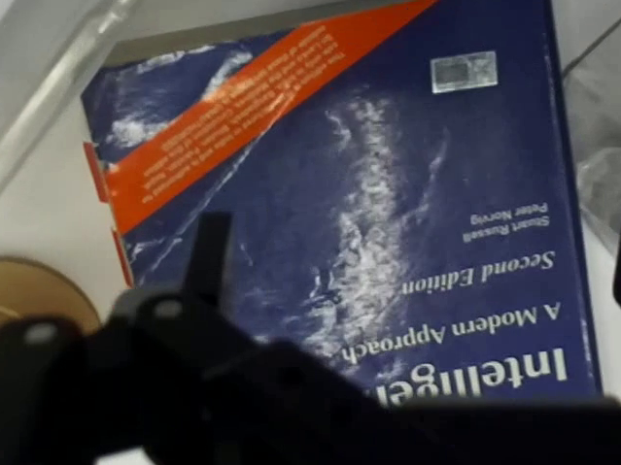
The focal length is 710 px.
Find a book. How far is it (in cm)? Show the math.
Location: (361, 176)
Endpoints: (116, 244), (574, 182)
Span in pixels = sqrt((574 - 116)^2 + (244 - 182)^2) = 462 px
True span ≈ 18.8 cm
Distance = focal length * true span / span in pixels = 710 * 18.8 / 462 = 28.9 cm
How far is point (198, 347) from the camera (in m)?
0.105
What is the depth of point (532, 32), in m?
0.277
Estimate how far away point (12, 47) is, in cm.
30.0
